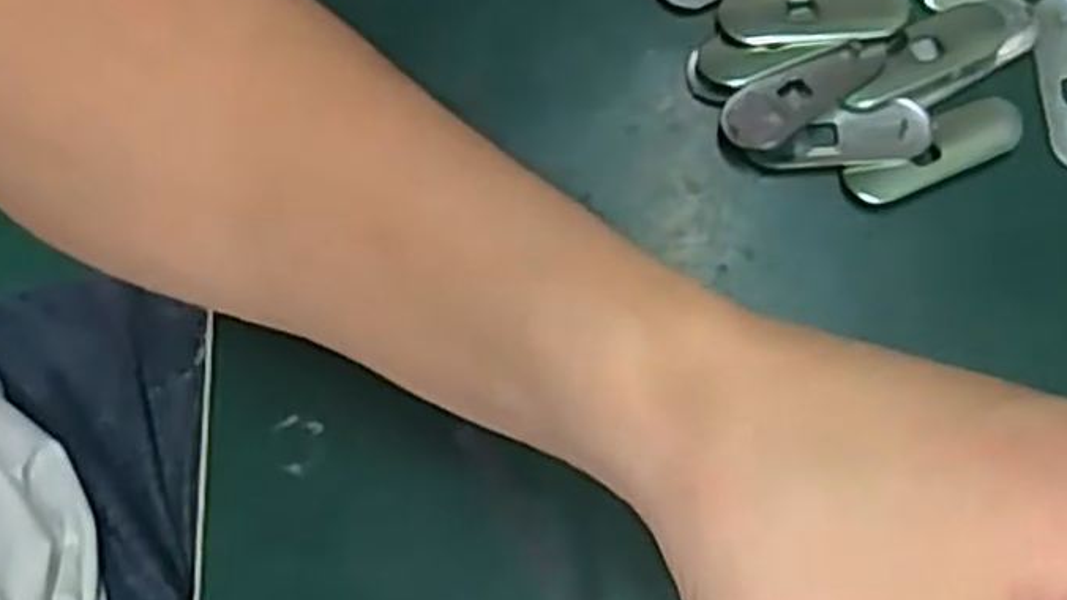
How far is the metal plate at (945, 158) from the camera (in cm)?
29.0
